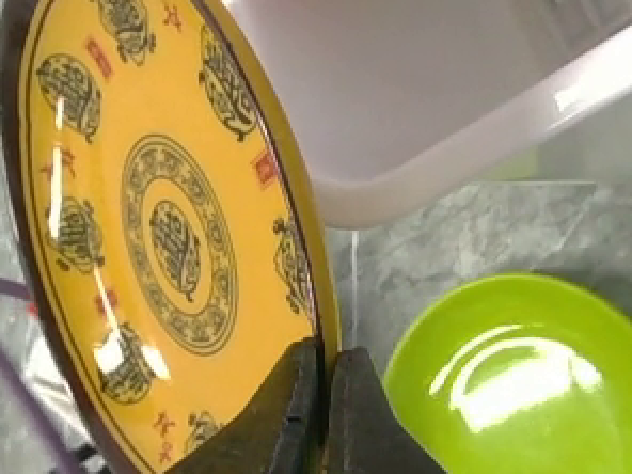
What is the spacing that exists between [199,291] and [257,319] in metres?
0.025

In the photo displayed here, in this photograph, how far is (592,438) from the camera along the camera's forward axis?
32.5 cm

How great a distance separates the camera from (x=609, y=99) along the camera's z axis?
0.157 meters

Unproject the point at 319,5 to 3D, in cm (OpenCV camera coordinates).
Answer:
(0.1, -6.9, 25.1)

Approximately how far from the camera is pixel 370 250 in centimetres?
42.0

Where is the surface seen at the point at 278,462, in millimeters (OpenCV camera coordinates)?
(-4, 24, 91)

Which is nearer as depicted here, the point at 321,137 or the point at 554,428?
the point at 321,137

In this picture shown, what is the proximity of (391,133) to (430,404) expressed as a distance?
0.179m

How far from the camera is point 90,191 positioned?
0.774ft

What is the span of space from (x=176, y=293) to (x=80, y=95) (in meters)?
0.059

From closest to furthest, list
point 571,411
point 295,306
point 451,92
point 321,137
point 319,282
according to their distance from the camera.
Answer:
1. point 319,282
2. point 295,306
3. point 321,137
4. point 451,92
5. point 571,411

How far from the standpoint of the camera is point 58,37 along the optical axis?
0.707 feet

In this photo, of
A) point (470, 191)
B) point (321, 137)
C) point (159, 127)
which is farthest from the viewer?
point (470, 191)

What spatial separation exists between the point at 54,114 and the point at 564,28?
19.6cm

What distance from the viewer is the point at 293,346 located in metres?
0.139

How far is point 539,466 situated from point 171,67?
0.785 feet

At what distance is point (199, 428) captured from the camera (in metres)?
0.217

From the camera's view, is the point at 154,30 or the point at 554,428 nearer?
the point at 154,30

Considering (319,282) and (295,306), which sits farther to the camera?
(295,306)

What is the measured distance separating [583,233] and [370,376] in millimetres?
238

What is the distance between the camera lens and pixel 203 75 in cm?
17.3

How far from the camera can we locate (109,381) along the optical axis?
9.59 inches

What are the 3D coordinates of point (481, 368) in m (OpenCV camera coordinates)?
(0.073, 0.058, 0.363)
